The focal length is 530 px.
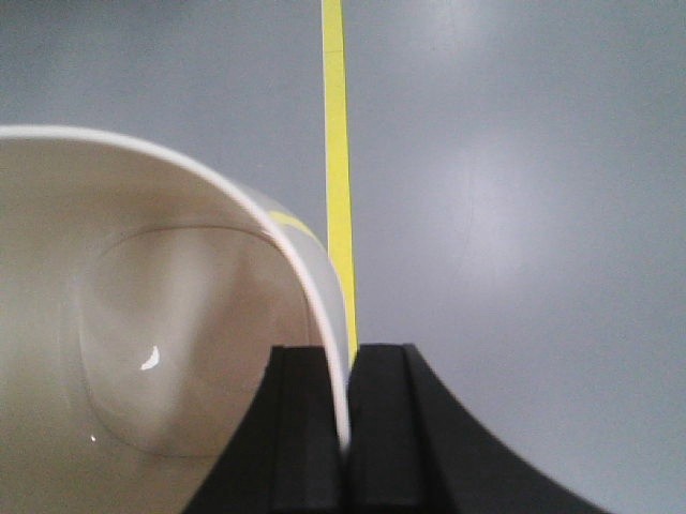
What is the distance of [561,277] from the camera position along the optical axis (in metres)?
1.155

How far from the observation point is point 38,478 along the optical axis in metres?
0.172

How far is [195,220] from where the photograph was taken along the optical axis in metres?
0.168

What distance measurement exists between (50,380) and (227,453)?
0.436 feet

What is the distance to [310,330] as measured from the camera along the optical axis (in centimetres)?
17.8

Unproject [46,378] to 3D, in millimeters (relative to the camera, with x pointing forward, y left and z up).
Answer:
(181, 100, -47)

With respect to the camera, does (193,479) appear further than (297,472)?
Yes

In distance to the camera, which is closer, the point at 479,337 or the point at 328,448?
the point at 328,448

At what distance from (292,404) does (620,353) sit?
1.171 meters

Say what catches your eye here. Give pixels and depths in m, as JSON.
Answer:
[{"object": "white bin", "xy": [139, 321], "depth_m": 0.188}]

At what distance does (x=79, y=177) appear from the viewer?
13.4 cm

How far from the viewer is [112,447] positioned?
0.185 m

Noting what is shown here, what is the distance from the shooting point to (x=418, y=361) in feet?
0.342

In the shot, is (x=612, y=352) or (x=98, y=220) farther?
(x=612, y=352)

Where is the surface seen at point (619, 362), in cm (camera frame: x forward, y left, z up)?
(108.5, -56.0, -25.0)

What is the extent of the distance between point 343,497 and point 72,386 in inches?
5.61

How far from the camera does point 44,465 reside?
17.5 centimetres
